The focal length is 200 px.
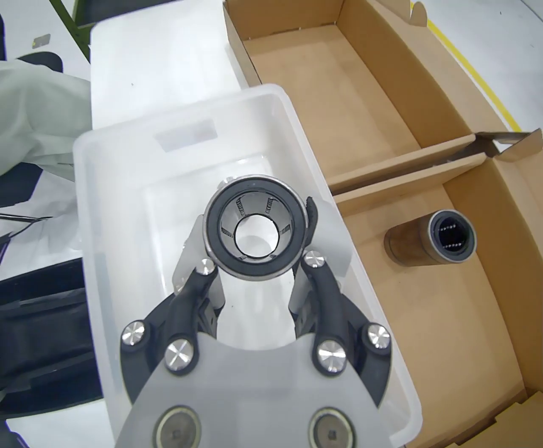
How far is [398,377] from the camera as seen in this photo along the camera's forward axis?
0.411 feet

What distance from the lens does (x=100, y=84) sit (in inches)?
12.17

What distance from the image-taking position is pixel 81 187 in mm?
161

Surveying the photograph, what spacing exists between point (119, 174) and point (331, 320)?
25.6 cm

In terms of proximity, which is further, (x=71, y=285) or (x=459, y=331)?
(x=71, y=285)

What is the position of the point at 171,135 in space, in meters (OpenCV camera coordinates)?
(-0.094, -0.080, 0.202)

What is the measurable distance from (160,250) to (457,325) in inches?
14.42

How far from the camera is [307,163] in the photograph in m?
0.169

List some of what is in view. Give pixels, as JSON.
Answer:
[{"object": "clear plastic bin", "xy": [127, 140]}, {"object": "black-rimmed metal linear bearing", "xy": [256, 192]}, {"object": "light cloth", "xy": [38, 110]}]

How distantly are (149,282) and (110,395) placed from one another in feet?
0.387

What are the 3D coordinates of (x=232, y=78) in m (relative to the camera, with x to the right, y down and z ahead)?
(-0.052, -0.216, 0.315)

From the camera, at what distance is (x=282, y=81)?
0.312 metres

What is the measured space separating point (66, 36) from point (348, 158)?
191.4 cm

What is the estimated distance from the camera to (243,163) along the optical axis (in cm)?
27.4

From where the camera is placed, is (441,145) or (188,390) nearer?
(188,390)

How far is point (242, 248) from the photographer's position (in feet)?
0.803

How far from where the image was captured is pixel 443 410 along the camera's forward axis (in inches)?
7.67

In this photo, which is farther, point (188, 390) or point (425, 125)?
point (425, 125)
